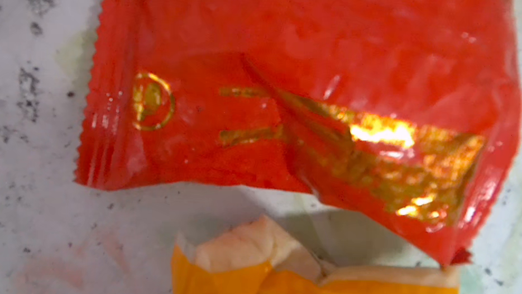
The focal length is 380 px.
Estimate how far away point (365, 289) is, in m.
0.090
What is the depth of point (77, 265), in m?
0.105
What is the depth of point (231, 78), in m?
0.079
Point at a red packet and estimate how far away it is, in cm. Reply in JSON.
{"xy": [307, 57], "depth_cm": 7.4}
